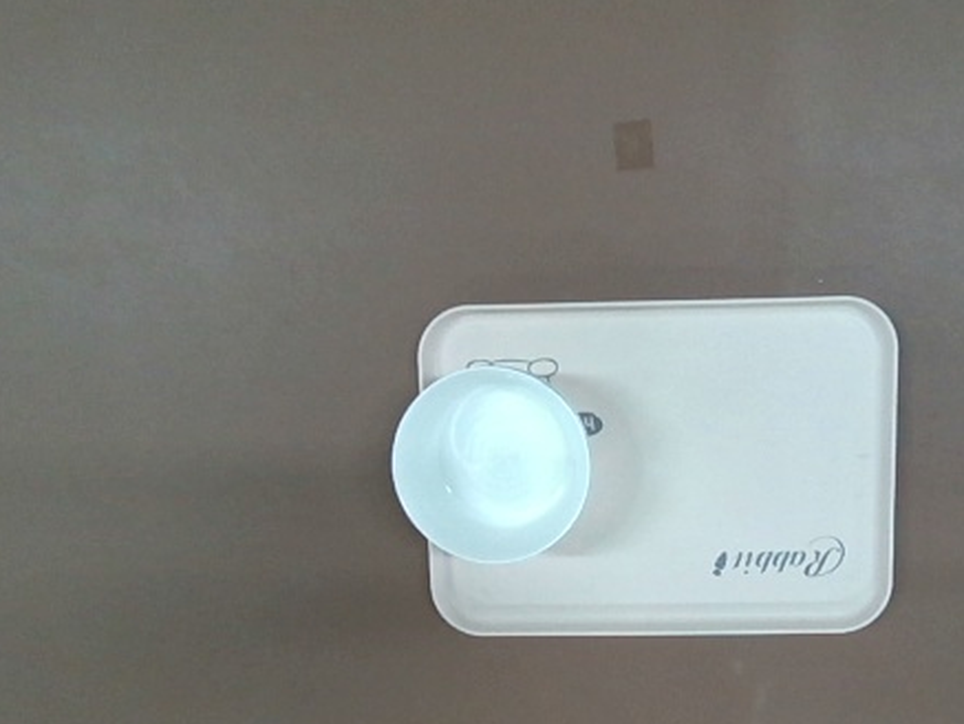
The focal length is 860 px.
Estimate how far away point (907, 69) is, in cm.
51.9
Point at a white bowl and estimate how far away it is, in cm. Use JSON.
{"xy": [493, 446], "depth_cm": 54.8}
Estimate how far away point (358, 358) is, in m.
0.56
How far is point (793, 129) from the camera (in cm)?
52.7
